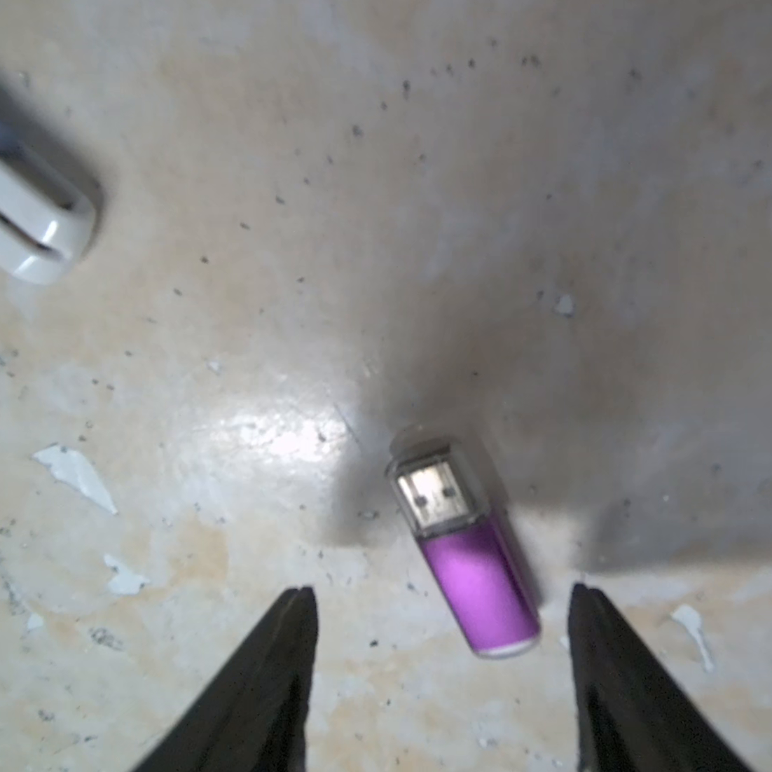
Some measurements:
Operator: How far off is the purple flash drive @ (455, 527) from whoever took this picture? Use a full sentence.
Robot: From the viewpoint of this photo, the purple flash drive @ (455, 527) is 9.7 cm away.
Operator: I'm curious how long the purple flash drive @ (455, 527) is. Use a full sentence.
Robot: In the real world, the longest dimension of the purple flash drive @ (455, 527) is about 5.0 cm.
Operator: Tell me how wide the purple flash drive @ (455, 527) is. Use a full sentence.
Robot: The physical width of the purple flash drive @ (455, 527) comes out to 1.6 cm.
